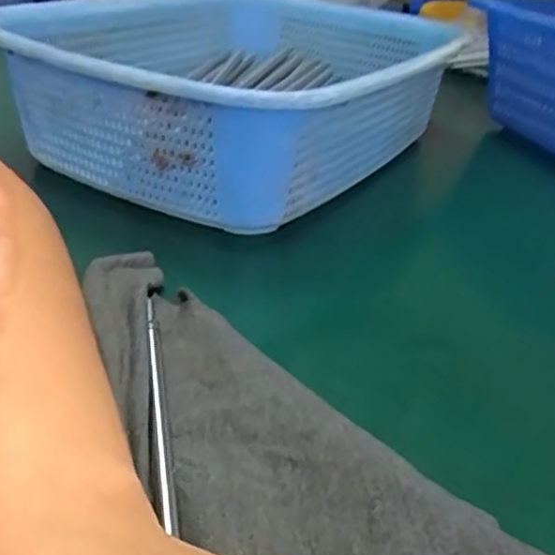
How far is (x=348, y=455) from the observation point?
22.7cm

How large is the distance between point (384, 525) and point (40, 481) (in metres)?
0.102

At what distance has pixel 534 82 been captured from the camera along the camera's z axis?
1.807 ft

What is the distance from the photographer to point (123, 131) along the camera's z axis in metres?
0.382

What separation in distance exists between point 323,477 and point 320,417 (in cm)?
2.8

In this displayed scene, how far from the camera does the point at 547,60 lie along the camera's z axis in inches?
20.35

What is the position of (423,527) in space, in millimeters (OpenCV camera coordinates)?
(44, 76, 201)

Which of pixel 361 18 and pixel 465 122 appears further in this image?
pixel 465 122

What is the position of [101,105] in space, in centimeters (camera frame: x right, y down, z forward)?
(-9.5, -9.3, 37.8)

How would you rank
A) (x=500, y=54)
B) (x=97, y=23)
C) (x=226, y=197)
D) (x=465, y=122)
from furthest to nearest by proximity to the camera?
(x=465, y=122) → (x=500, y=54) → (x=97, y=23) → (x=226, y=197)

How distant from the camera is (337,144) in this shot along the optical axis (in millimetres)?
411

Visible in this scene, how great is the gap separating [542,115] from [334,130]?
0.889ft

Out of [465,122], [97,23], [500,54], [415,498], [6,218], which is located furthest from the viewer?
[465,122]

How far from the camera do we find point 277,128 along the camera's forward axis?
0.347 metres

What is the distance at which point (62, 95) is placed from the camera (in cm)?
39.1

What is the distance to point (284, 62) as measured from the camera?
0.607 m

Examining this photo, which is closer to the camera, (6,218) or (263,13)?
(6,218)

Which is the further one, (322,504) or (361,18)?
(361,18)

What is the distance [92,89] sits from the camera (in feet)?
1.228

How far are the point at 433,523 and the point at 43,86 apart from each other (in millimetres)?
323

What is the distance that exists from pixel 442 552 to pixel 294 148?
0.232m

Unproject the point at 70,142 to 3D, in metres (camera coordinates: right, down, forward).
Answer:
(-0.121, -0.079, 0.410)

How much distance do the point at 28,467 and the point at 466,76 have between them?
0.707m
